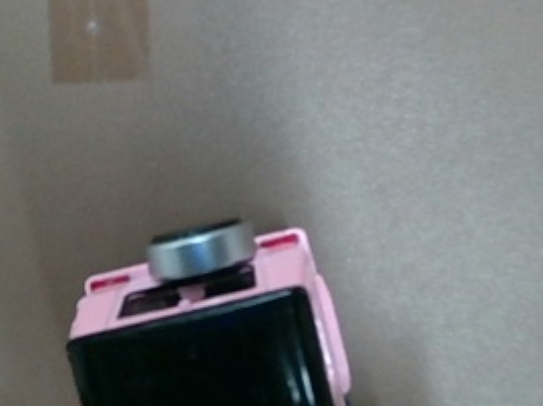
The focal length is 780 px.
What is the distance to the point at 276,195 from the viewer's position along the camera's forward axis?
0.185 metres

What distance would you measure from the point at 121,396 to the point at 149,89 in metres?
0.081

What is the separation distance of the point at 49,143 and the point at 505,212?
11.0 cm

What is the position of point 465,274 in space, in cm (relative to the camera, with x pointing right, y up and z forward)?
(4.6, -1.7, 18.8)

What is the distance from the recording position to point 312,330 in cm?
12.8

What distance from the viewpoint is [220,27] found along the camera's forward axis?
0.599 feet

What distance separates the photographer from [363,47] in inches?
7.25

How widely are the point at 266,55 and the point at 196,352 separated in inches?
3.26

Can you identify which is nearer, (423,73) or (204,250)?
(204,250)

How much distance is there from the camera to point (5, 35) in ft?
0.593

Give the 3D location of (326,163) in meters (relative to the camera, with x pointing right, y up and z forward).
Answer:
(0.013, 0.009, 0.185)

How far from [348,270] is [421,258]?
18 mm

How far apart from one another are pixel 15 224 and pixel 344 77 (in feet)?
0.280

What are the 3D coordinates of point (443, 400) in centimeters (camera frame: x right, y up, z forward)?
(4.1, -4.7, 18.9)

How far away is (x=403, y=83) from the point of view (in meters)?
0.185

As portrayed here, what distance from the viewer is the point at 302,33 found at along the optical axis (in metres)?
0.183

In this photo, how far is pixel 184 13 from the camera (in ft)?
0.597

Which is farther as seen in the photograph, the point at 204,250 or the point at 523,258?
the point at 523,258

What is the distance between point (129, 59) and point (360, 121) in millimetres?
57

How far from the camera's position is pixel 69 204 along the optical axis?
183 mm

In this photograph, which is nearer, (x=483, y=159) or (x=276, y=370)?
(x=276, y=370)
